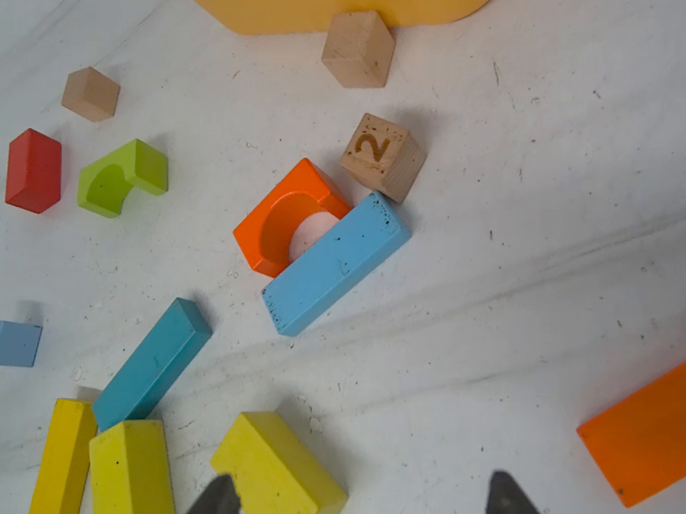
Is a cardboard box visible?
No.
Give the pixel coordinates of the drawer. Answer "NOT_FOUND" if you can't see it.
NOT_FOUND
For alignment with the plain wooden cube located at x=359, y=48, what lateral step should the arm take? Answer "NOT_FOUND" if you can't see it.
Left 0.002 m.
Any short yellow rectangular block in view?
Yes.
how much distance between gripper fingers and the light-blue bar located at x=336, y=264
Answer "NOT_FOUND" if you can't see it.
About 0.161 m.
